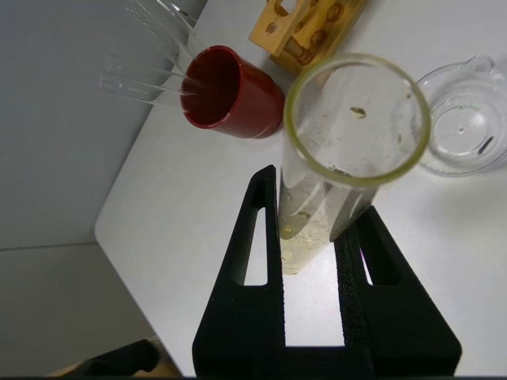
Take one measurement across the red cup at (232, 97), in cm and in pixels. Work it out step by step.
True size ≈ 7.2 cm
Opposite edges: (224, 132), (242, 58)
Apparent size = √((242 − 224)² + (132 − 58)²) = 76 px
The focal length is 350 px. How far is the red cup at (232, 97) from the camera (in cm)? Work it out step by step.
Depth = focal length × true size / apparent size = 350 × 7.2 / 76 = 33.2 cm
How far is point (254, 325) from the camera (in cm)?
7.3
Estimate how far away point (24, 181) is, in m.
0.47
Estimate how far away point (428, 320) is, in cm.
7.2
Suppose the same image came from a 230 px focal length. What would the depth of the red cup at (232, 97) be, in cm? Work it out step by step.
Depth = focal length × true size / apparent size = 230 × 7.2 / 76 = 21.8 cm
